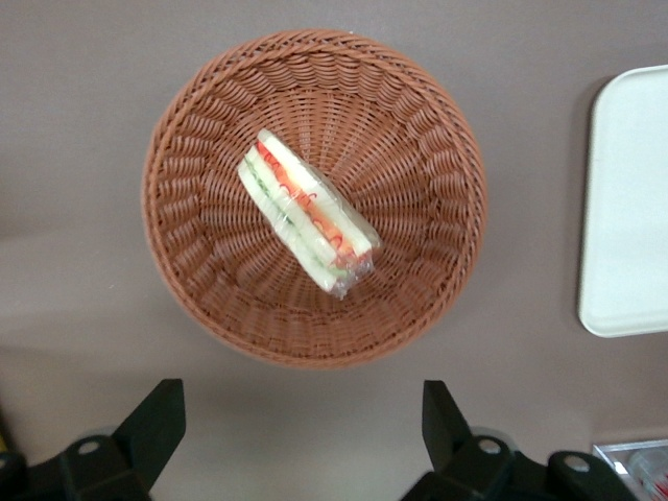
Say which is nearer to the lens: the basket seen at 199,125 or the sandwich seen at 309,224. The sandwich is closer to the camera.
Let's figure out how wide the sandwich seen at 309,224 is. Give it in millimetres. Looks like 56mm.
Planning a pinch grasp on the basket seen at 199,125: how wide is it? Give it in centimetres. Looks like 28.7cm.
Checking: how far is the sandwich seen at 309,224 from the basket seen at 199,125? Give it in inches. The distance is about 5.3in.
